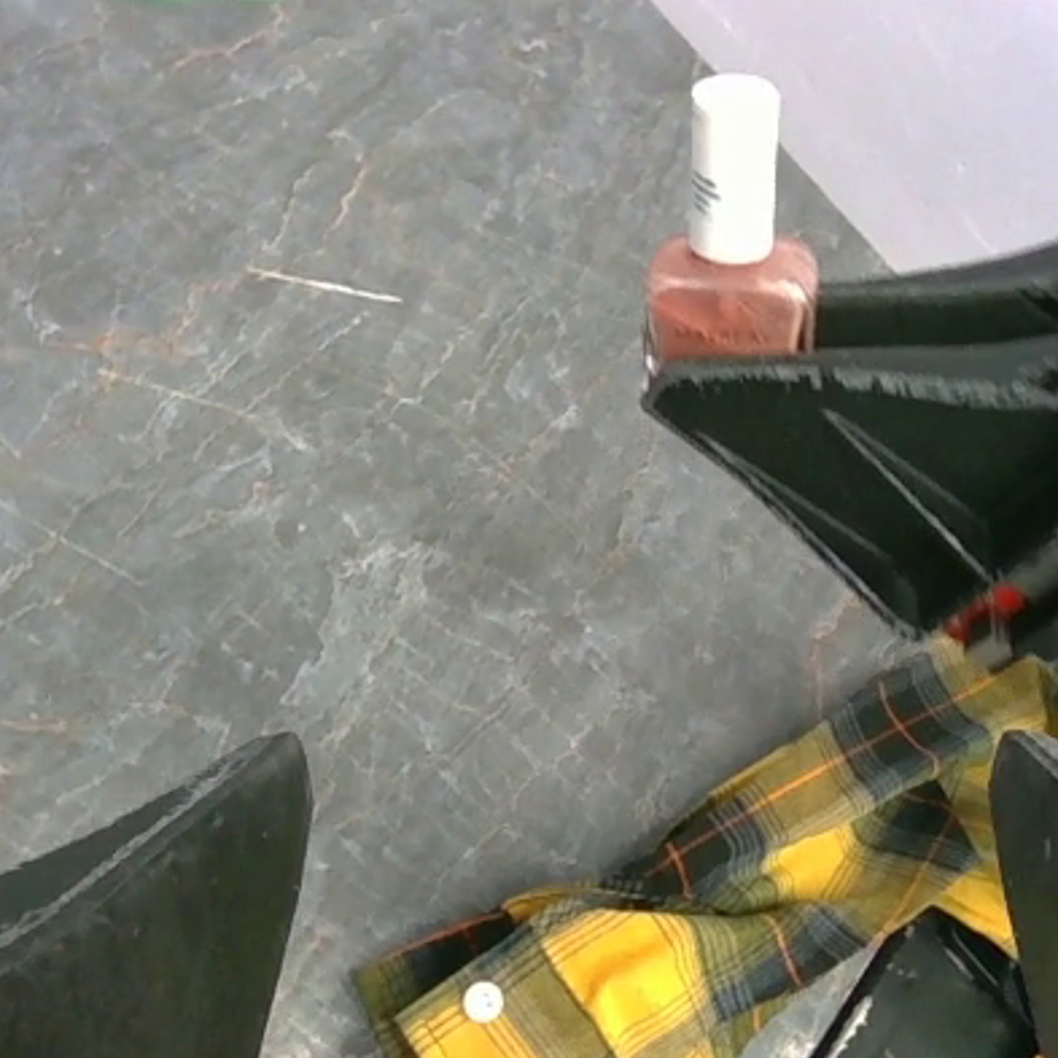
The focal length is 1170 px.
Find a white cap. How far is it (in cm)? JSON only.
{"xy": [738, 103], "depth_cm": 20.8}
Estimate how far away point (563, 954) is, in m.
0.393
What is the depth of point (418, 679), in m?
0.464
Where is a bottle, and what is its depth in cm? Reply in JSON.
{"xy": [730, 275], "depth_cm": 22.8}
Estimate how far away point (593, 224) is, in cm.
64.2
